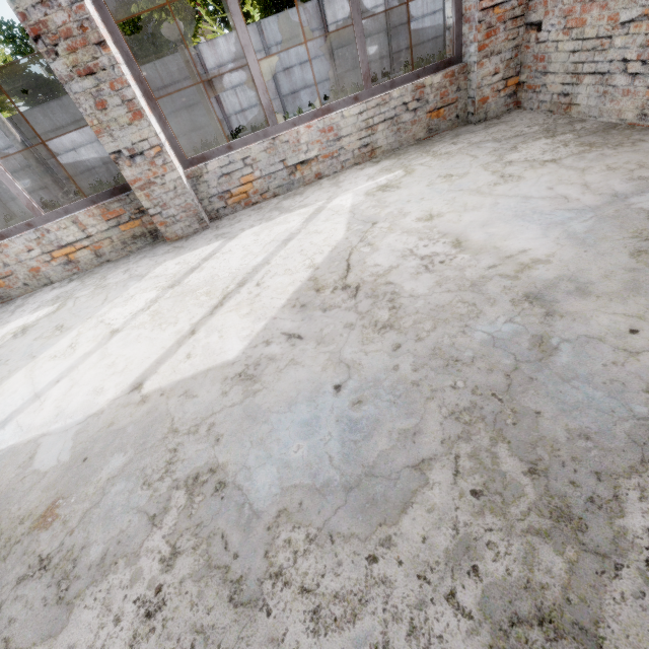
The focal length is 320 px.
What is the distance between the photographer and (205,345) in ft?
8.32

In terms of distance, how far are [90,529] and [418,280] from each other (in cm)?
245

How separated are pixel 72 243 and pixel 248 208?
2.37 metres

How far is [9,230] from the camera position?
4.14 metres

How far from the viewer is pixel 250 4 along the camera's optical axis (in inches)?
671

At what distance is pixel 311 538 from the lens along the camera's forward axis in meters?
1.36

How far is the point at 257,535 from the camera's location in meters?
1.43

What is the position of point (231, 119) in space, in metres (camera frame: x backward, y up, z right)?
(-16.08, 10.17, -4.60)

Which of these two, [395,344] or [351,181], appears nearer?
[395,344]

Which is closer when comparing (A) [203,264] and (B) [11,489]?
(B) [11,489]

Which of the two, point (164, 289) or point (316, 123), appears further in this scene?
point (316, 123)

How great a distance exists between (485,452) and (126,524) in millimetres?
1771

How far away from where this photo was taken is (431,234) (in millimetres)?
2777

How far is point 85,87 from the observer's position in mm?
3295

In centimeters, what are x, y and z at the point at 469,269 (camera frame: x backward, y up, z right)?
(-232, 39, 103)

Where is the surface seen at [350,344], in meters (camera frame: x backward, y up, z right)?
(-2.11, -0.13, 0.17)

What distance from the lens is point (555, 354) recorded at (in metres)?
1.66

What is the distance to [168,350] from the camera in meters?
2.62

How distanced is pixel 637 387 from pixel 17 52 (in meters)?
26.8

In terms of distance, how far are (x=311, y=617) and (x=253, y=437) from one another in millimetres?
837

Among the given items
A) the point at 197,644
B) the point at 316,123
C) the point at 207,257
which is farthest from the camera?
the point at 316,123

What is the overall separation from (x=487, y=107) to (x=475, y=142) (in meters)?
0.83

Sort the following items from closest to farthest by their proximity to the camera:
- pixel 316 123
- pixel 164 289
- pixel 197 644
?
pixel 197 644
pixel 164 289
pixel 316 123
